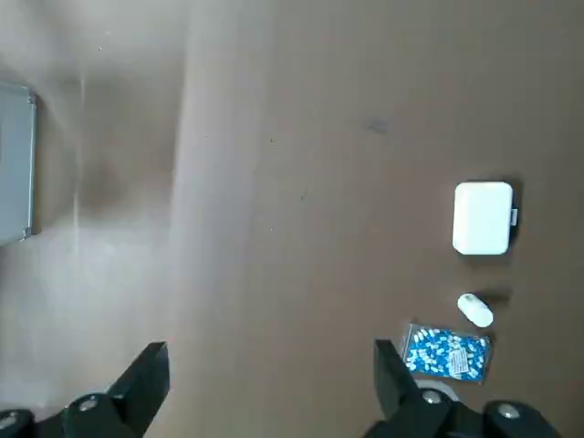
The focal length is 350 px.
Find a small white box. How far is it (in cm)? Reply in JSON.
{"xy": [482, 217], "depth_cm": 51.7}
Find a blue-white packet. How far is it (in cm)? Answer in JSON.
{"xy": [447, 353], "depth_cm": 57.9}
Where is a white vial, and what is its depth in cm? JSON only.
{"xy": [474, 309], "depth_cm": 53.2}
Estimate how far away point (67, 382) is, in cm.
65.2
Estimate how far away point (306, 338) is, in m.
0.604
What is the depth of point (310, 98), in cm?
53.4
